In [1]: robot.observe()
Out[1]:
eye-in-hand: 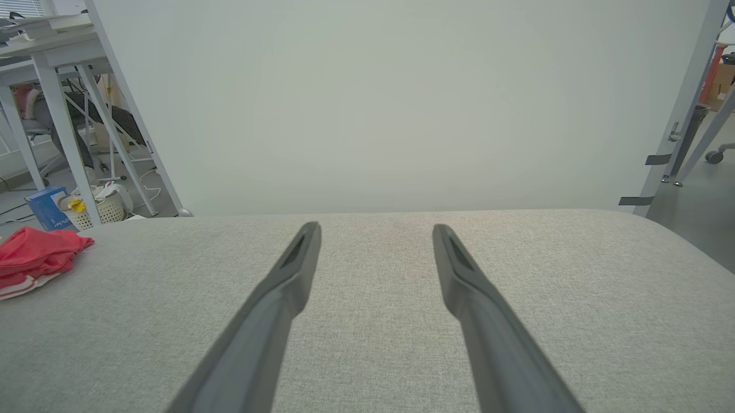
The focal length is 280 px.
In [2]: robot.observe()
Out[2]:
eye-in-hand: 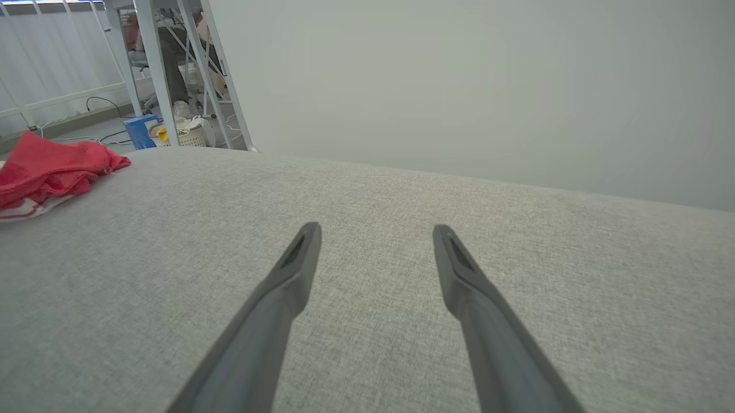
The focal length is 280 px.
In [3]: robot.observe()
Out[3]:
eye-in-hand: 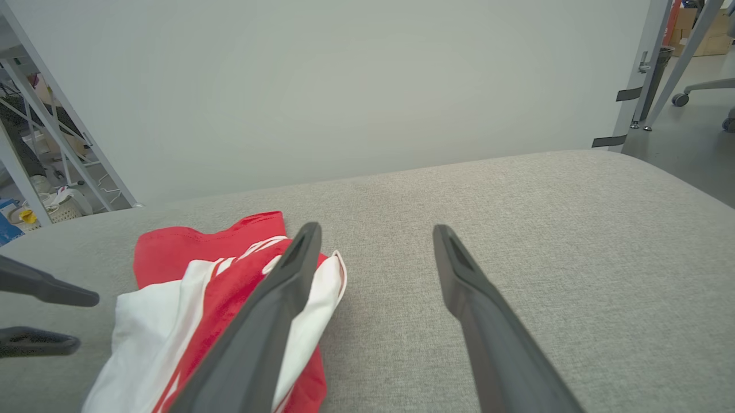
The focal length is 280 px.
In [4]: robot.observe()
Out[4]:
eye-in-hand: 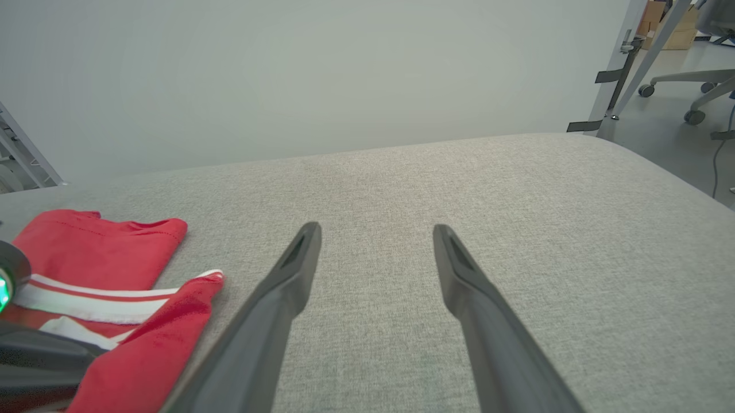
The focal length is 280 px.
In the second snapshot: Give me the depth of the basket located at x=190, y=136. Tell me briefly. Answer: The depth is 122.1 cm.
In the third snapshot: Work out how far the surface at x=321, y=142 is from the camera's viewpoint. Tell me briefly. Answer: Around 57.9 cm.
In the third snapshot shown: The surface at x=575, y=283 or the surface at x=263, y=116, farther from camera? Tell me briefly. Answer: The surface at x=263, y=116 is deeper.
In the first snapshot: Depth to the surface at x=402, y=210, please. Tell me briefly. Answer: That's 64.7 cm.
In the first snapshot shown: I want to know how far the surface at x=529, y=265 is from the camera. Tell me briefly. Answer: 31.4 cm.
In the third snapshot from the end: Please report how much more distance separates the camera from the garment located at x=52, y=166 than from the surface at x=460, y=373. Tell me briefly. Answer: Close to 15.0 cm.
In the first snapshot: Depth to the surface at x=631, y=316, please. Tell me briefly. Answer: Estimated at 24.8 cm.
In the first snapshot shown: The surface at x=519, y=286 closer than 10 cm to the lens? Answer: No.
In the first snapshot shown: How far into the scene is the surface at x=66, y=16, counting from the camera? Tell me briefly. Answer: Around 65.0 cm.
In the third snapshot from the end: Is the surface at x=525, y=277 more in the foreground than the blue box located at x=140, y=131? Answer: Yes.
